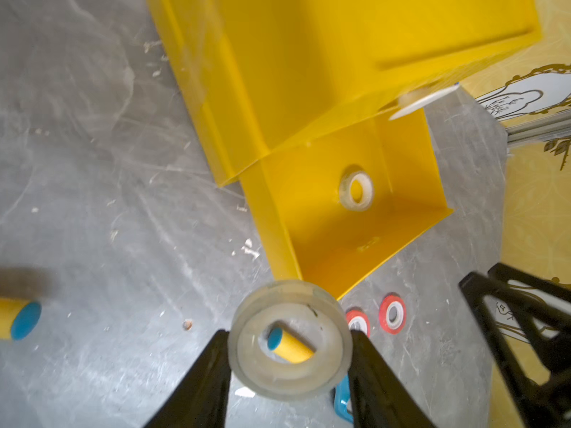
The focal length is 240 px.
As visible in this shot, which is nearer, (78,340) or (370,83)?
(370,83)

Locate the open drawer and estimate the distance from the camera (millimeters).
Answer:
(327, 237), 253 millimeters

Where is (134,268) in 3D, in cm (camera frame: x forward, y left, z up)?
(24.1, 15.0, -5.0)

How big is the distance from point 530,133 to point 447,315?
530 mm

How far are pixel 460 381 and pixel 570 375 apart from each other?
0.45m

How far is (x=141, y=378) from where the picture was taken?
24.0 centimetres

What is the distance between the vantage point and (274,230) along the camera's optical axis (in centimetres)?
17.9

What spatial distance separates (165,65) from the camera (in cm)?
26.0

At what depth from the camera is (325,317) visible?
0.300ft

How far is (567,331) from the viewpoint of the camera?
128mm

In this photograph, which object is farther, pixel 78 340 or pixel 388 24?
pixel 78 340

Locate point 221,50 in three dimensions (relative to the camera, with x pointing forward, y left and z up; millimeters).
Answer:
(137, 37, 89)

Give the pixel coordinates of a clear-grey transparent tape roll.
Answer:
(332, 346)

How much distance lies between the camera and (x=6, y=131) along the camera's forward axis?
8.00 inches

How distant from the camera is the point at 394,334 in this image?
39.9 cm

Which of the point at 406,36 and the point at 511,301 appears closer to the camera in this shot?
the point at 406,36

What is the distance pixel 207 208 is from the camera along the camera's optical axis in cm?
27.5

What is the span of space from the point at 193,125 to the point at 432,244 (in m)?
0.45

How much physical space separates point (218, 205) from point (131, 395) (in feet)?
0.63
